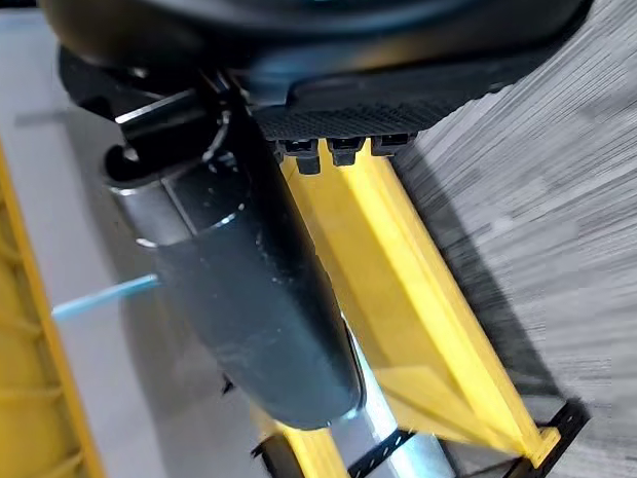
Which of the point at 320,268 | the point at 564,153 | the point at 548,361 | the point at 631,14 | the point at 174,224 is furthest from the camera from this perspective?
the point at 548,361

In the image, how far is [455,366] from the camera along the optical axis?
2.323ft

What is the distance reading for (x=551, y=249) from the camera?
2.156 ft

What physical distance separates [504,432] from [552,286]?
12.85 inches

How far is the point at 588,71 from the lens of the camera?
534 millimetres

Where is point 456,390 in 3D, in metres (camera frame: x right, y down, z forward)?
(0.326, 0.357, 0.728)

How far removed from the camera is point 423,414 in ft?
2.80

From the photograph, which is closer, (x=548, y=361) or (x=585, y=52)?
(x=585, y=52)

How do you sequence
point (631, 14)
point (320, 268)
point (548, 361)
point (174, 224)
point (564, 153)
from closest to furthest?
point (174, 224)
point (320, 268)
point (631, 14)
point (564, 153)
point (548, 361)

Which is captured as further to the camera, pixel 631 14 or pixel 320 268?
pixel 631 14

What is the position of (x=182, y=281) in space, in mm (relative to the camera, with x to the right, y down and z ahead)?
(-29, 9, 66)

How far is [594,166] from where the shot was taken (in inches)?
22.10

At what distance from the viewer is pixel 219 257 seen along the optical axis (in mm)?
63

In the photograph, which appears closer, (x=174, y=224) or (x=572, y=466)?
(x=174, y=224)

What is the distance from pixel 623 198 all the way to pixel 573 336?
12.06 inches

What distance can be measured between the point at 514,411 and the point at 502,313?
0.24 metres

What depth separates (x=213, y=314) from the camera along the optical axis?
7.2 cm

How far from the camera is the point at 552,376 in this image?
725 mm

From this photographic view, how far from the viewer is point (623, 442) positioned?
632 mm

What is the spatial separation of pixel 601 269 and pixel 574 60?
382 millimetres

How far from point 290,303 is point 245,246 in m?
0.02

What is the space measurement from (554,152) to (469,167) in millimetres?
178

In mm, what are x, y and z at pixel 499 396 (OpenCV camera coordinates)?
(373, 323, 634)
